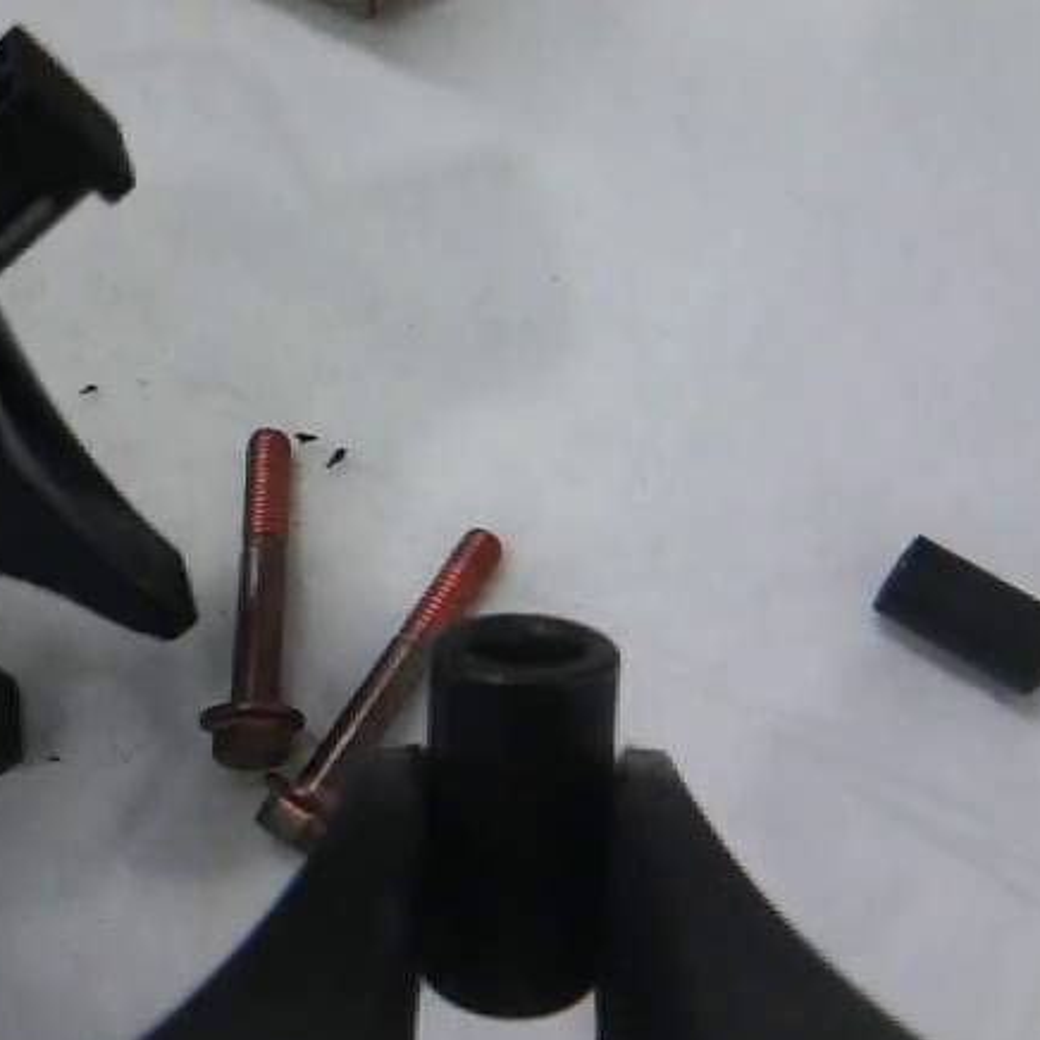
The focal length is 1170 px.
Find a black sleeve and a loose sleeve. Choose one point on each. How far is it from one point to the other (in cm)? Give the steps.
Black sleeve: at (518, 809), depth ≈ 10.6 cm
Loose sleeve: at (972, 614), depth ≈ 23.2 cm
Gap across the image ≈ 9.0 cm
Depth gap = 23.2 - 10.6 = 12.6 cm
Total distance = √(gap across the image² + depth gap²) = √(9.0² + 12.6²) = 15.5 cm
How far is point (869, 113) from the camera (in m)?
0.287
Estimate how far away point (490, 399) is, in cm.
26.5
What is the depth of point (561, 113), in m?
0.291
